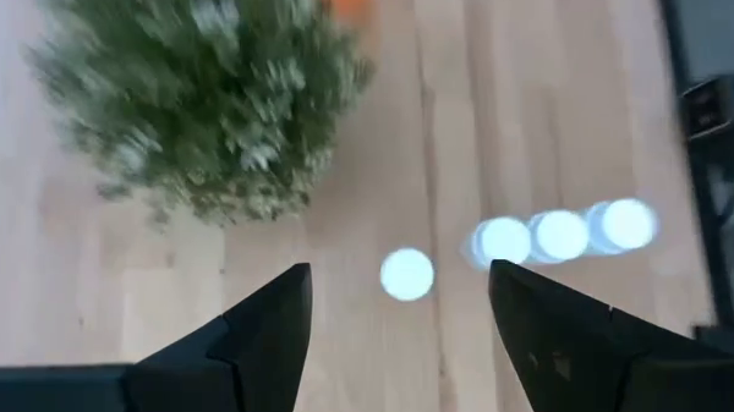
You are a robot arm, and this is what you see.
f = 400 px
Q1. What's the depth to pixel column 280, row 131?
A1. 0.199 m

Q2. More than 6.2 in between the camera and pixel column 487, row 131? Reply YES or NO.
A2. YES

